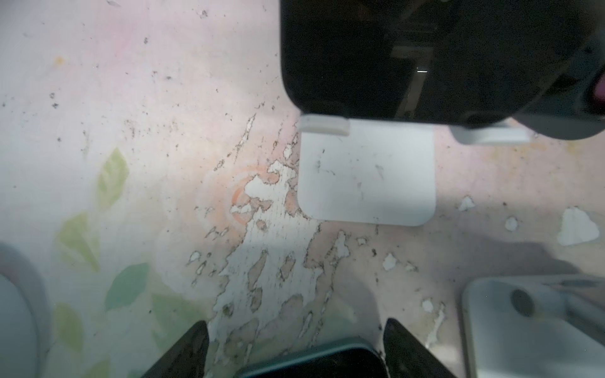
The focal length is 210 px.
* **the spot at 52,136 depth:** 0.120 meters
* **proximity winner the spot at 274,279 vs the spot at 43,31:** the spot at 274,279
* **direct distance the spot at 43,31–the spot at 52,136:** 0.065 meters
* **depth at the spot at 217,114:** 0.118 meters
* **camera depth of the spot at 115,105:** 0.121 meters
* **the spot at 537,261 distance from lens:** 0.103 meters
